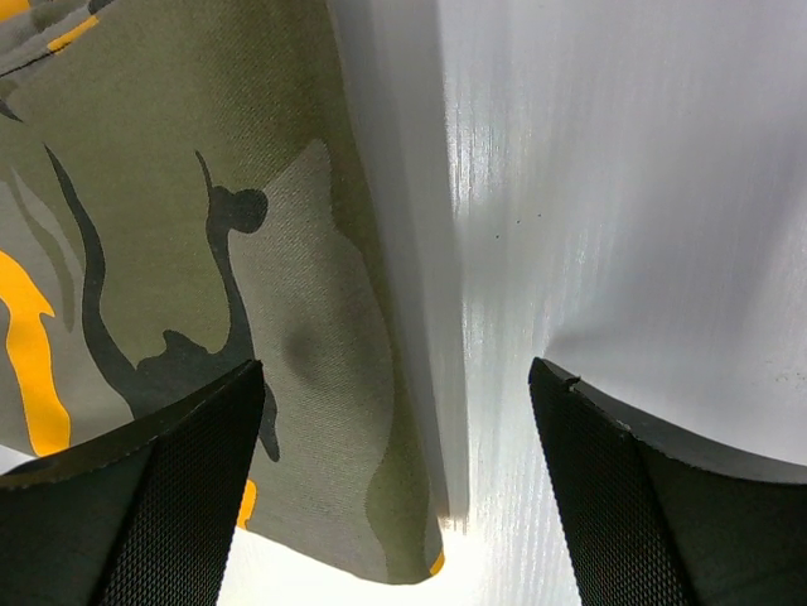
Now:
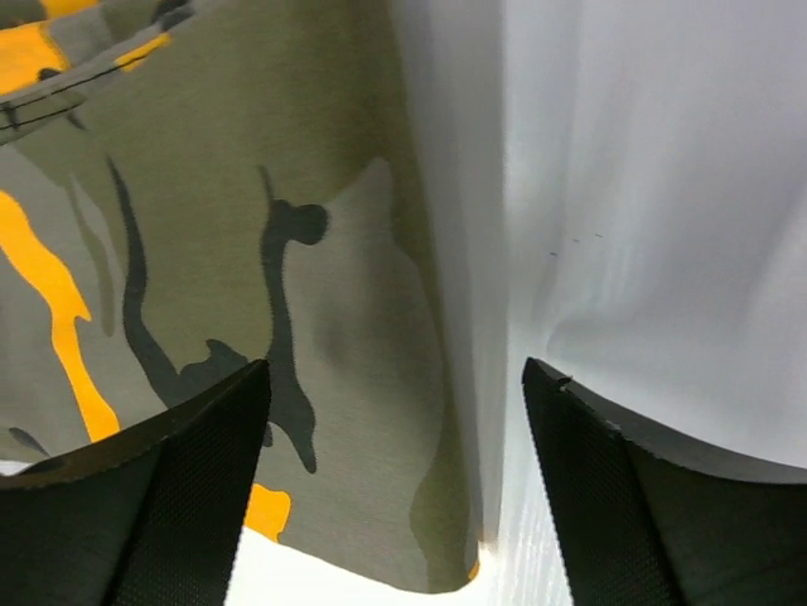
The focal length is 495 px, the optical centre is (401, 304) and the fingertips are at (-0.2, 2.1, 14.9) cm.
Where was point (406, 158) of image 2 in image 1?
[346, 141]
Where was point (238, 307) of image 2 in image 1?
[195, 295]
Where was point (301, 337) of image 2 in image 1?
[256, 326]
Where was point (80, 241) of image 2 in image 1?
[31, 237]
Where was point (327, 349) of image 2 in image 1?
[281, 337]
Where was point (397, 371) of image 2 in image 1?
[346, 359]
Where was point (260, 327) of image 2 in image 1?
[217, 316]
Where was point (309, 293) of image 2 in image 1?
[256, 281]
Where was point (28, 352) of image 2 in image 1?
out of view
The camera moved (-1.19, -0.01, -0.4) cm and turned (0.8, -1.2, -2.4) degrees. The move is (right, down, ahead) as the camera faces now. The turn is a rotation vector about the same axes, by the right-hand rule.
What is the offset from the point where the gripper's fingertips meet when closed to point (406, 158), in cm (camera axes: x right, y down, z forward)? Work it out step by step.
In image 1: (346, 141)
Lens distortion: small
Corrected for the turn = (346, 141) rotated by (-0.8, 1.2, 2.4) degrees = (363, 147)
Parallax in x = 363 − 406 = -43 px
Pixels from centre = 363 − 401 = -38 px
Depth = (focal length × move right − pixels from centre × move ahead) ÷ parallax = (495 × (-1.19) − (-38) × (-0.4)) ÷ (-43) = (-589.05 − 15.2) ÷ (-43) = -604.25 ÷ (-43) = 14.1 cm
Right of the camera = (x − centre x) × depth ÷ focal length = (406 − 401) × 14.1 ÷ 495 = 0.1 cm
Down from the camera = (y − centre y) × depth ÷ focal length = (158 − 304) × 14.1 ÷ 495 = -4.2 cm
Offset = (right, down, depth) − fingertips = (0.1, -4.2, 14.1) − (-0.2, 2.1, 14.9) = (0.3, -6.3, -0.8) cm
Would the fingertips close on that exact spot? no
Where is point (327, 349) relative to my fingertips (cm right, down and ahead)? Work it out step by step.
In image 1: (281, 337)
Lens distortion: small
Corrected for the turn = (281, 337) rotated by (-0.8, 1.2, 2.4) degrees = (290, 339)
Parallax in x = 290 − 327 = -37 px
Pixels from centre = 290 − 401 = -111 px
Depth = (focal length × move right − pixels from centre × move ahead) ÷ parallax = (495 × (-1.19) − (-111) × (-0.4)) ÷ (-37) = (-589.05 − 44.4) ÷ (-37) = -633.45 ÷ (-37) = 17.1 cm
Right of the camera = (x − centre x) × depth ÷ focal length = (327 − 401) × 17.1 ÷ 495 = -2.6 cm
Down from the camera = (y − centre y) × depth ÷ focal length = (349 − 304) × 17.1 ÷ 495 = 1.6 cm
Offset = (right, down, depth) − fingertips = (-2.6, 1.6, 17.1) − (-0.2, 2.1, 14.9) = (-2.4, -0.5, 2.2) cm
Would the fingertips close on that exact spot? no
